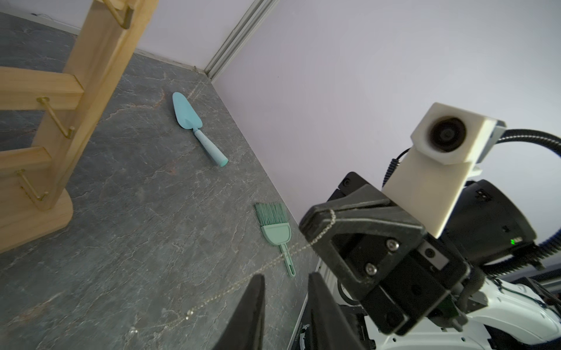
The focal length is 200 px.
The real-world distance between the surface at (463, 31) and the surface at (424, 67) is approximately 0.10 m.
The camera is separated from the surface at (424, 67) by 0.52 m.
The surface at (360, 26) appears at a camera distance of 0.56 m.
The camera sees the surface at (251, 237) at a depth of 0.47 m.
